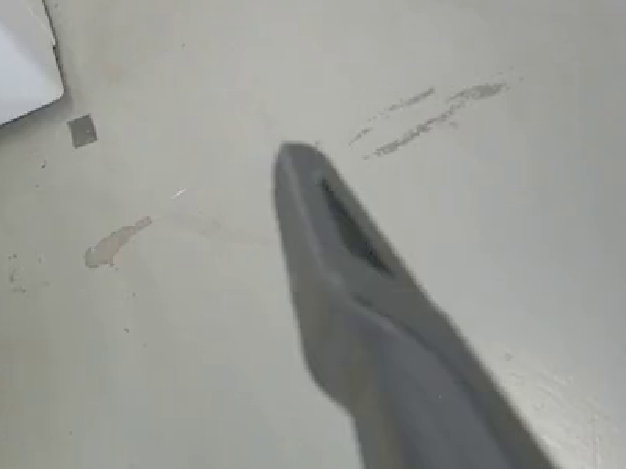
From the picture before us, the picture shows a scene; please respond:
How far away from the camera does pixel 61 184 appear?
49.3 centimetres

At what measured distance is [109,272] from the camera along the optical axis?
0.471 m

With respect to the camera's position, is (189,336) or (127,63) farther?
(127,63)

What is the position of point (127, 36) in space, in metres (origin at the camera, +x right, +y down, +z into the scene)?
(-0.128, -0.140, 0.524)

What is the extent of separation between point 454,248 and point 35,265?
0.251 meters

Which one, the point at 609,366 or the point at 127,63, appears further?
the point at 127,63

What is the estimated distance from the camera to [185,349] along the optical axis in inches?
17.77

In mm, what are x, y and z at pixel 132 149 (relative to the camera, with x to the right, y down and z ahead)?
(-117, -56, 495)

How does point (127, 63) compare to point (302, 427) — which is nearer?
point (302, 427)

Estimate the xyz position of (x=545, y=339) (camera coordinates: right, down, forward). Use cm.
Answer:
(11.2, 5.2, 43.6)

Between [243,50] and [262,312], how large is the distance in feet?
0.575

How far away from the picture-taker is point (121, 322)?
0.461 meters

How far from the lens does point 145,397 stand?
17.50 inches

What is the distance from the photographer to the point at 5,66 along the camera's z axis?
1.348 feet

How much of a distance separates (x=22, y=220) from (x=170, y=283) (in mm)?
114

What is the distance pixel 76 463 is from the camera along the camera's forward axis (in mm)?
435

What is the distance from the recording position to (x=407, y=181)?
474 mm

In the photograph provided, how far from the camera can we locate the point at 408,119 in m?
0.485

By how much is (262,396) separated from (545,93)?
0.770 feet

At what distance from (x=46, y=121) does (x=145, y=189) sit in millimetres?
96

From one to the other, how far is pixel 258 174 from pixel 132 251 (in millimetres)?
91
